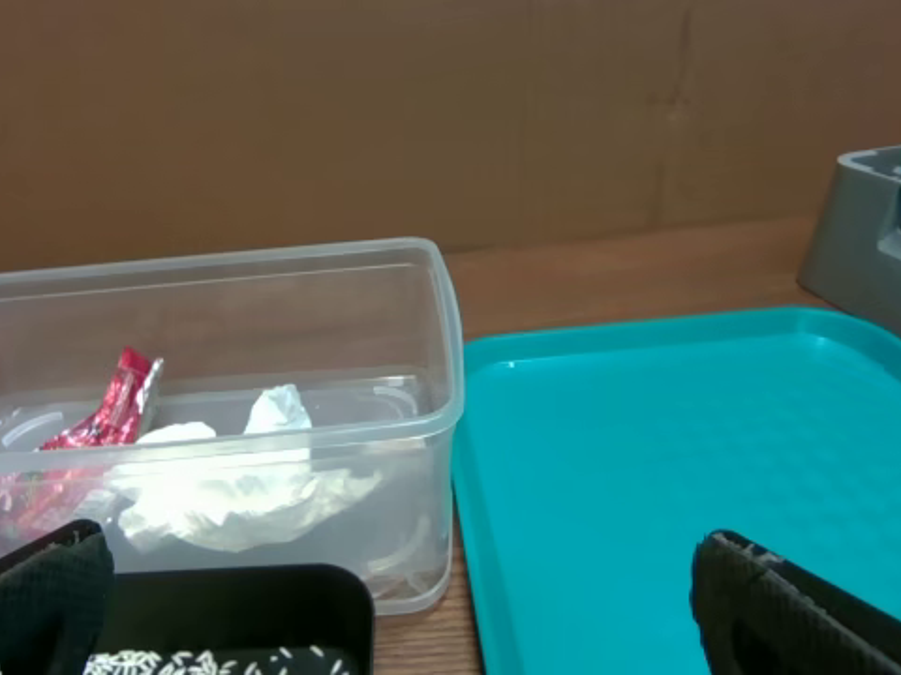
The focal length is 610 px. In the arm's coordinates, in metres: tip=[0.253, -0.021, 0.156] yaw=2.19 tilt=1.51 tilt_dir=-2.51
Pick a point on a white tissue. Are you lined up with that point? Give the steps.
White tissue: pixel (229, 507)
Where the gripper would land if lowered vertically: below the image
Gap right in the image ≈ -0.077 m
Gap up in the image ≈ 0.113 m
Image right, in the arm's axes = (cos(yaw), sin(yaw)) = (cos(2.19), sin(2.19)) = (-0.580, 0.814)
Image up, in the arm's axes = (-sin(yaw), cos(yaw)) = (-0.814, -0.580)
Move = gap right × image right + gap up × image up = -0.077 × (-0.580, 0.814) + 0.113 × (-0.814, -0.580) = (-0.047, -0.128) m
Target = tip + move = (0.253, -0.021) + (-0.047, -0.128) = (0.206, -0.149) m
Distance to move = √((-0.047)² + (-0.128)²) = 0.136 m
Lined up (within 0.02 m)? 0.136 ≥ 0.02, so no
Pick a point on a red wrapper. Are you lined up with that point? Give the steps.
Red wrapper: pixel (25, 505)
Where the gripper would land if lowered vertically: below the image
Gap right in the image ≈ -0.154 m
Gap up in the image ≈ 0.106 m
Image right, in the arm's axes = (cos(yaw), sin(yaw)) = (cos(2.19), sin(2.19)) = (-0.580, 0.814)
Image up, in the arm's axes = (-sin(yaw), cos(yaw)) = (-0.814, -0.580)
Move = gap right × image right + gap up × image up = -0.154 × (-0.580, 0.814) + 0.106 × (-0.814, -0.580) = (0.003, -0.187) m
Target = tip + move = (0.253, -0.021) + (0.003, -0.187) = (0.256, -0.208) m
Distance to move = √(0.003² + (-0.187)²) = 0.187 m
Lined up (within 0.02 m)? 0.187 ≥ 0.02, so no
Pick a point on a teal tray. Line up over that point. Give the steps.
Teal tray: pixel (768, 424)
Where the gripper would land if lowered vertically: below the image
Gap right in the image ≈ 0.203 m
Gap up in the image ≈ 0.221 m
Image right, in the arm's axes = (cos(yaw), sin(yaw)) = (cos(2.19), sin(2.19)) = (-0.580, 0.814)
Image up, in the arm's axes = (-sin(yaw), cos(yaw)) = (-0.814, -0.580)
Move = gap right × image right + gap up × image up = 0.203 × (-0.580, 0.814) + 0.221 × (-0.814, -0.580) = (-0.298, 0.037) m
Target = tip + move = (0.253, -0.021) + (-0.298, 0.037) = (-0.045, 0.016) m
Distance to move = √((-0.298)² + 0.037²) = 0.300 m
Lined up before the move (within 0.02 m)? 0.300 ≥ 0.02, so no
